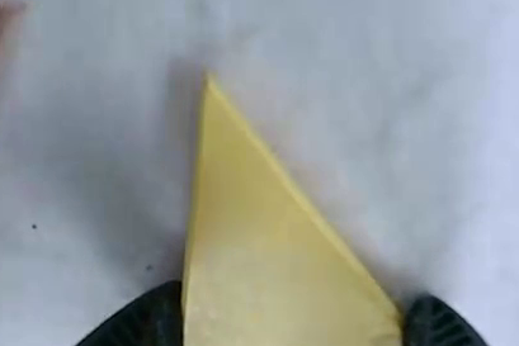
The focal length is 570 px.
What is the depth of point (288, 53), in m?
0.107
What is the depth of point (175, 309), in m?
0.119
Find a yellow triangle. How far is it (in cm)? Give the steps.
Position in the image: (289, 322)
Endpoints: (184, 284), (390, 304)
Size in pixels = √((390 − 184)² + (304 − 284)²) = 207 px
Actual size ≈ 4.3 cm
Depth = focal length × actual size ÷ size in pixels = 570 × 4.3 ÷ 207 = 11.8 cm
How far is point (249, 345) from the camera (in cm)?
12.8
